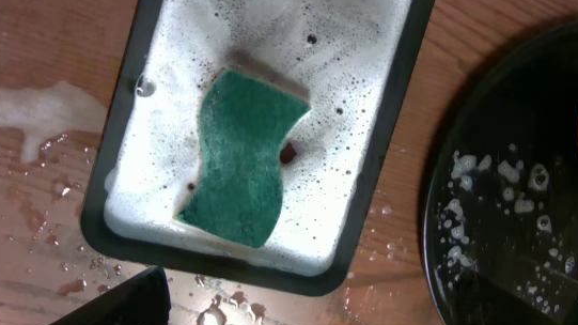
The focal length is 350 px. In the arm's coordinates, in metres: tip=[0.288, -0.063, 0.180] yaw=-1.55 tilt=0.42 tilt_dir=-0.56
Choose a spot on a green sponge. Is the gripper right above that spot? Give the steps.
Green sponge: pixel (250, 113)
Going straight down, the gripper lands at: (255, 186)
Offset right in the picture ~ -0.003 m
Offset up in the picture ~ 0.052 m
Picture right, in the arm's axes = (cos(yaw), sin(yaw)) = (cos(-1.55), sin(-1.55)) = (0.021, -1.000)
Picture up, in the arm's axes = (-sin(yaw), cos(yaw)) = (1.000, 0.021)
Move = offset right * picture right + offset up * picture up = -0.003 * (0.021, -1.000) + 0.052 * (1.000, 0.021) = (0.052, 0.004) m
Target = tip + move = (0.288, -0.063) + (0.052, 0.004) = (0.340, -0.059) m
Distance to move = sqrt(0.052**2 + 0.004**2) = 0.052 m
Lined up (within 0.02 m)? 0.052 >= 0.02, so no
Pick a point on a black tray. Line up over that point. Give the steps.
Black tray: pixel (129, 249)
Going straight down, the gripper lands at: (255, 186)
Offset right in the picture ~ -0.087 m
Offset up in the picture ~ -0.044 m
Picture right, in the arm's axes = (cos(yaw), sin(yaw)) = (cos(-1.55), sin(-1.55)) = (0.021, -1.000)
Picture up, in the arm's axes = (-sin(yaw), cos(yaw)) = (1.000, 0.021)
Move = offset right * picture right + offset up * picture up = -0.087 * (0.021, -1.000) + (-0.044) * (1.000, 0.021) = (-0.046, 0.086) m
Target = tip + move = (0.288, -0.063) + (-0.046, 0.086) = (0.242, 0.023) m
Distance to move = sqrt((-0.046)**2 + 0.086**2) = 0.098 m
Lined up already (within 0.02 m)? 0.098 >= 0.02, so no
